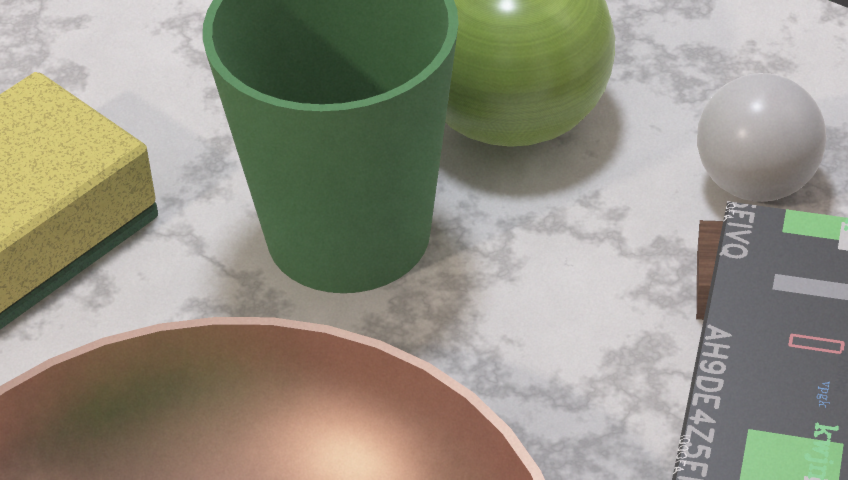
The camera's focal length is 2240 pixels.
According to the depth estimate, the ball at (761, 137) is 0.73 m from the camera.
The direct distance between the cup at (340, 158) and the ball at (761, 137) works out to 0.14 m.
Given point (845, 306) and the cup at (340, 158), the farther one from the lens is the cup at (340, 158).
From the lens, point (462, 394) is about 0.64 m away.
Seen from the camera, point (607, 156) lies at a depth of 0.78 m.
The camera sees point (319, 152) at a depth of 0.68 m.
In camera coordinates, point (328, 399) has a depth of 0.67 m.
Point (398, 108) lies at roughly 0.67 m from the camera.
